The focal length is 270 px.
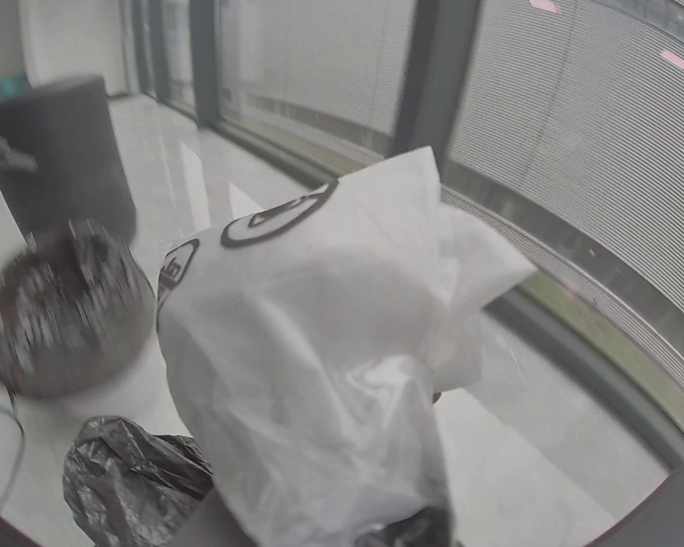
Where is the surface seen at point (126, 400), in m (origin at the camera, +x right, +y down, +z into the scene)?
(-0.356, 0.222, 0.342)

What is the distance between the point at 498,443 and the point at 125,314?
0.59m

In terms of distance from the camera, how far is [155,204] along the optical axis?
0.78 m

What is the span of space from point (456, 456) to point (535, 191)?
1.816ft

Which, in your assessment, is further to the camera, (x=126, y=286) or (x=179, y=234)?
(x=179, y=234)

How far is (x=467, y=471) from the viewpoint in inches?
14.25

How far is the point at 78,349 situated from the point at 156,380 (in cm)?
25.8

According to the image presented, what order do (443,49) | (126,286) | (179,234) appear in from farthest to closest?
1. (179,234)
2. (443,49)
3. (126,286)

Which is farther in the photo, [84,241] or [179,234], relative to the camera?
[179,234]

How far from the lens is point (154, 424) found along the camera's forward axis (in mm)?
342

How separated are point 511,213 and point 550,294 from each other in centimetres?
22.1

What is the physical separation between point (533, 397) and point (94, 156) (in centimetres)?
104.6

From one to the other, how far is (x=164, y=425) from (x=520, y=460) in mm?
608

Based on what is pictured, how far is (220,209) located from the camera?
800mm

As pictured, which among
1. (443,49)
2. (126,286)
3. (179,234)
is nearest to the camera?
(126,286)

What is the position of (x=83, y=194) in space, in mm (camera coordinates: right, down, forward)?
(-535, -162, 390)

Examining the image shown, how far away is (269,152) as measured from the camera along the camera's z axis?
112.6cm

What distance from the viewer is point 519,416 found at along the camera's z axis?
17.28 inches

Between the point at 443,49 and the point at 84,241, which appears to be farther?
the point at 443,49

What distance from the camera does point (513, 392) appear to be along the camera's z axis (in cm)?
47.6

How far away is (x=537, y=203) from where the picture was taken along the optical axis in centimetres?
52.8

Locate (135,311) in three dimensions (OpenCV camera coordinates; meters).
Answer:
(-0.216, 0.043, 0.231)

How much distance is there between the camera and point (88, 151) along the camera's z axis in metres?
0.37
